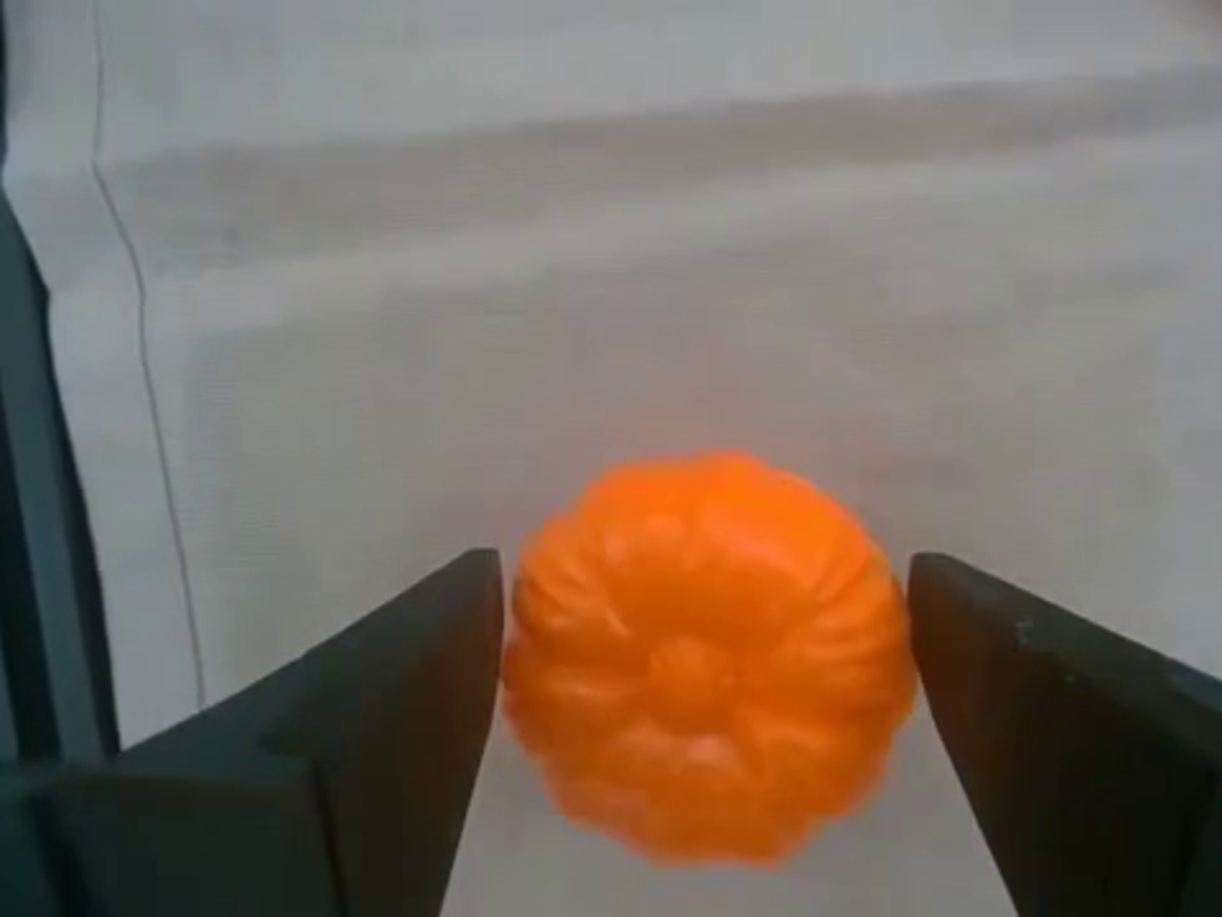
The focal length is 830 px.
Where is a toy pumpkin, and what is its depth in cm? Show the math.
Location: (698, 648)
Edge pixels: (709, 454), (709, 862)
Apparent size = 862 − 454 = 408 px
Real size ≈ 4.9 cm
Distance from the camera = focal length × real size / apparent size = 830 × 4.9 / 408 = 10.0 cm
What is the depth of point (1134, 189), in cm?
13.1
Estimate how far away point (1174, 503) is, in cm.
13.0
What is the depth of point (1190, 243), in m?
0.131
